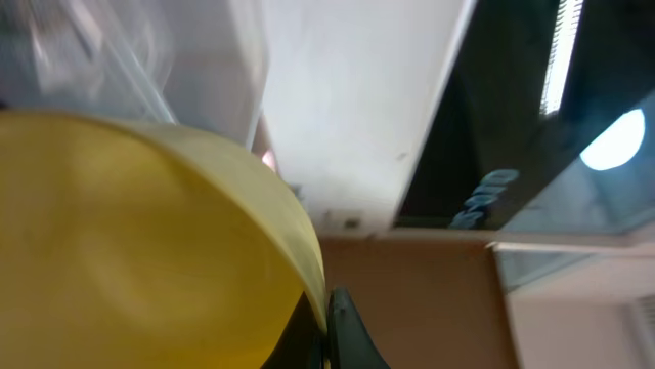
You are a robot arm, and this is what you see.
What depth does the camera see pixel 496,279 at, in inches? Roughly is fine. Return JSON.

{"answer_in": 54}

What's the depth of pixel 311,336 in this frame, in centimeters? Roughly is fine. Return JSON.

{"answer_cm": 7}

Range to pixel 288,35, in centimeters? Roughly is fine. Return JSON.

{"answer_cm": 57}

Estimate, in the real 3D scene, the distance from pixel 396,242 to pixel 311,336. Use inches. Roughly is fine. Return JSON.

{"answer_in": 55}

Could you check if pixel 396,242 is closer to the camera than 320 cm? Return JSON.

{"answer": true}

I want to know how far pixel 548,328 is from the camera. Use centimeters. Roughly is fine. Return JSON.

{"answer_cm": 180}

